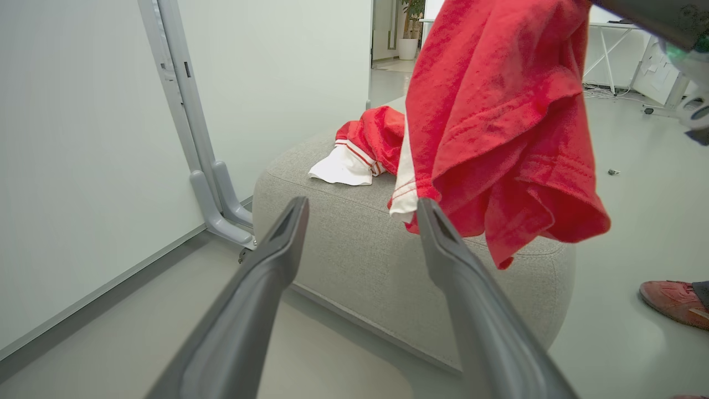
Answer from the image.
Operator: Estimate the camera's range to the point at <440, 305>.
Robot: around 37.2cm
Operator: What is the depth value of the point at <637, 82>?
Robot: around 245.6cm
Operator: what's the real distance the point at <637, 82> to the point at <338, 295>
Robot: around 359.2cm
Operator: Depth ordering question: the point at <466, 283> in front of the point at <410, 265> relative to the camera? Return a boolean.
Robot: true
